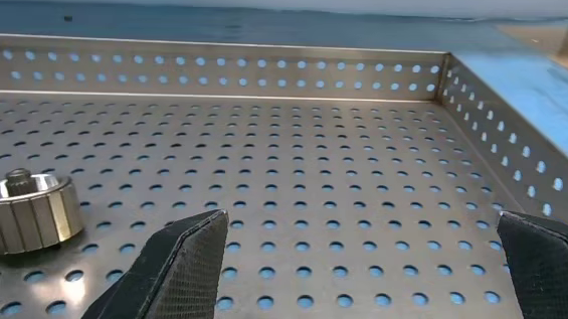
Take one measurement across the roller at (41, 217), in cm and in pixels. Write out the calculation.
Actual span ≈ 3.4 cm
Edges: (41, 173), (41, 249)
Span in the image = 249 − 173 = 76 px
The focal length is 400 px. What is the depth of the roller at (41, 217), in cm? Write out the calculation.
Distance from the camera = focal length × actual span / span in the image = 400 × 3.4 / 76 = 17.9 cm
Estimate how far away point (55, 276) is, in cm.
16.0
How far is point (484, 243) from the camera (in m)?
0.189
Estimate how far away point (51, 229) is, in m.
0.170
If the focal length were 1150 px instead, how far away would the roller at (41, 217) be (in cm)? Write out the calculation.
Distance from the camera = focal length × actual span / span in the image = 1150 × 3.4 / 76 = 51.4 cm
